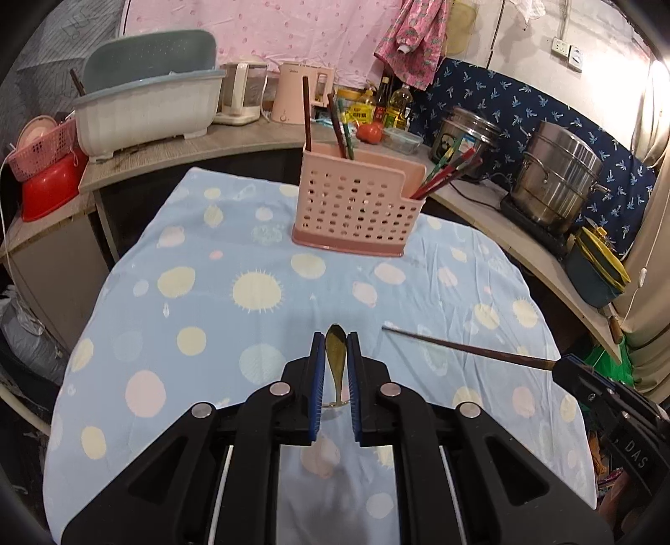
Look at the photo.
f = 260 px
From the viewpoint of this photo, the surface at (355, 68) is 96 centimetres away.
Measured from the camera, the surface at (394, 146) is 87 centimetres away.
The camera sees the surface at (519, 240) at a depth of 58 centimetres.
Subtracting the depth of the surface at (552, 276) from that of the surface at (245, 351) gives -25 centimetres.
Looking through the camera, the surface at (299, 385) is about 8 centimetres away.
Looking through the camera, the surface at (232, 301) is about 29 centimetres away.
